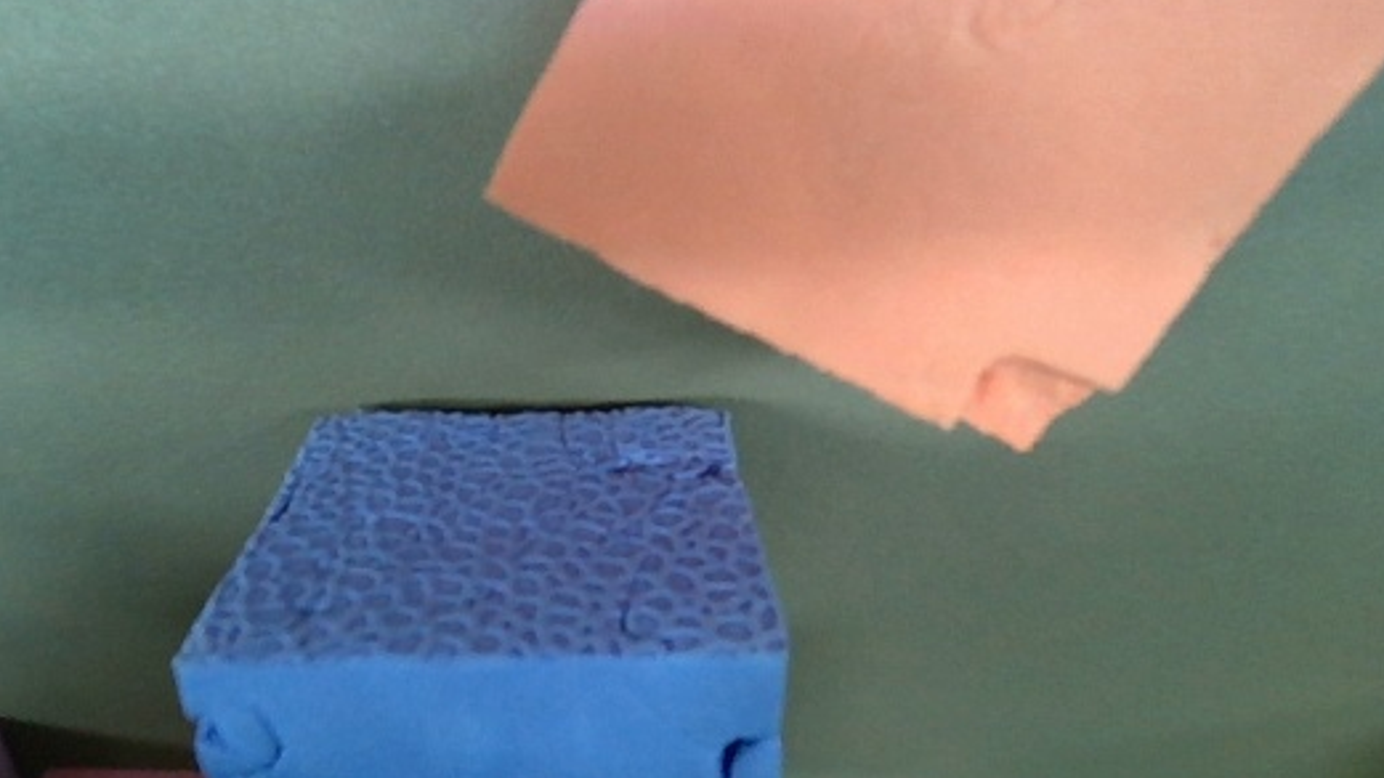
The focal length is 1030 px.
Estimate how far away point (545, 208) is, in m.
0.09
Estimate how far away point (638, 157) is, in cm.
8.6
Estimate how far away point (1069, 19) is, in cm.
8.0
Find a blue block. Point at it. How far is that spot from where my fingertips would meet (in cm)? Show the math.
Where the fingertips would meet: pixel (525, 765), depth: about 16.4 cm
Blue block: pixel (484, 667), depth: about 9.7 cm
Ahead = object depth - fingertip depth = 9.7 - 16.4 = -6.7 cm
Right of the fingertips: about 0.1 cm
Down from the fingertips: about -3.4 cm
Distance = sqrt(ahead^2 + right^2 + down^2) = sqrt((-6.7)^2 + 0.1^2 + (-3.4)^2) = 7.5 cm
